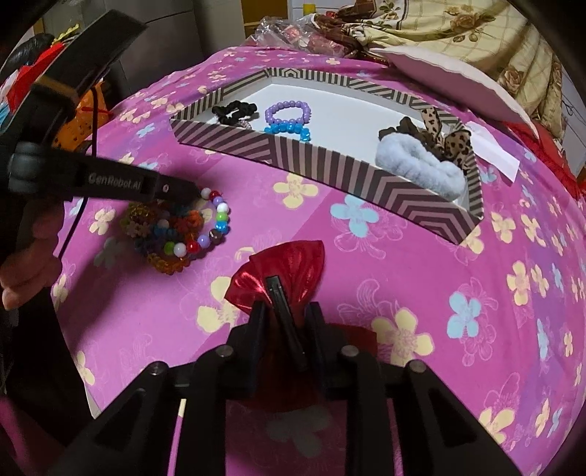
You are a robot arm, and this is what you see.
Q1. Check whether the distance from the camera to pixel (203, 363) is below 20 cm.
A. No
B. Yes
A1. B. Yes

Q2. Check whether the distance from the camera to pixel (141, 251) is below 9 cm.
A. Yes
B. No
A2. B. No

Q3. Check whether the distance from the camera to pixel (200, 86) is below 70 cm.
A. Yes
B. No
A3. A. Yes

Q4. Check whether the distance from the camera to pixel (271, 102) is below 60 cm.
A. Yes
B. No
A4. A. Yes

